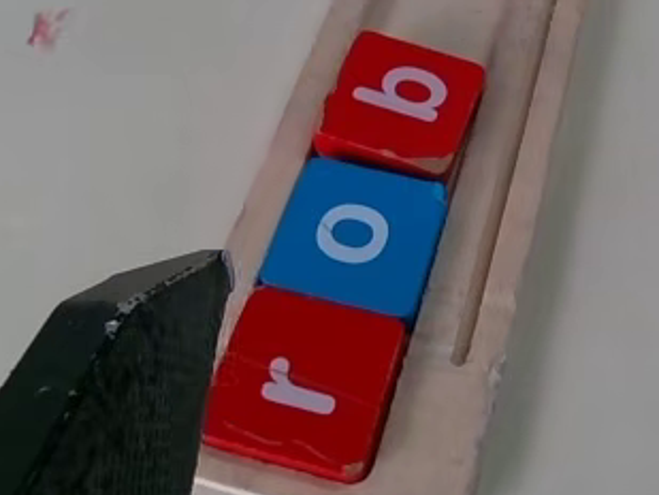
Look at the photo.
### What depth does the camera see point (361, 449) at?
I'd say 14.7 centimeters.

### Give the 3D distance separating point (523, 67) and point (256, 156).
~6.4 centimeters

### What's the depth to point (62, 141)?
I'd say 19.3 centimeters.

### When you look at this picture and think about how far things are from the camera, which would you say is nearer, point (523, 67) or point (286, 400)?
Going with point (286, 400).

